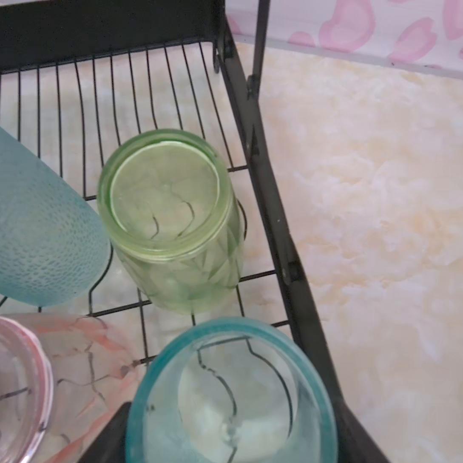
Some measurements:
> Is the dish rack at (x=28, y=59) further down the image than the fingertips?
No.
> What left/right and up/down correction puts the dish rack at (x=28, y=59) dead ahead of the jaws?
18.9 cm left and 12.3 cm up in the gripper's own frame.
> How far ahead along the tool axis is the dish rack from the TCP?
Roughly 25.1 cm ahead of the tips.
